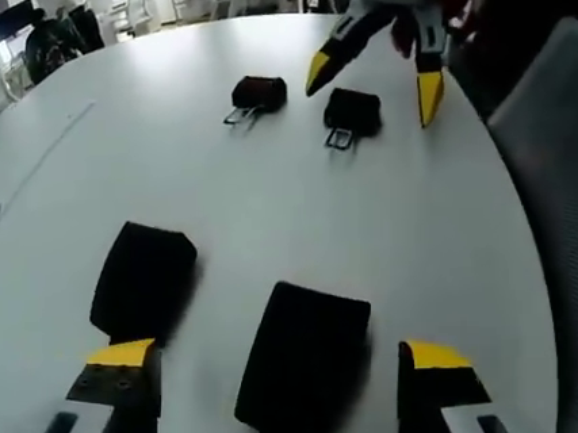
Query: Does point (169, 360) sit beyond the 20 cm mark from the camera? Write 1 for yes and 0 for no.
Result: 0
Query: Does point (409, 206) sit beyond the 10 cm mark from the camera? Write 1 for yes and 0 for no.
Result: 1
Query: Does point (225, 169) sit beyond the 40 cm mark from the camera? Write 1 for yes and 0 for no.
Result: 0
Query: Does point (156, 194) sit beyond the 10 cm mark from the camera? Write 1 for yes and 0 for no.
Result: 1
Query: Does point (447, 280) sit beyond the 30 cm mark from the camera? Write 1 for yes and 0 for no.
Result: 0
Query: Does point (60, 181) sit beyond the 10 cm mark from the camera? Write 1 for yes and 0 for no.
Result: 1
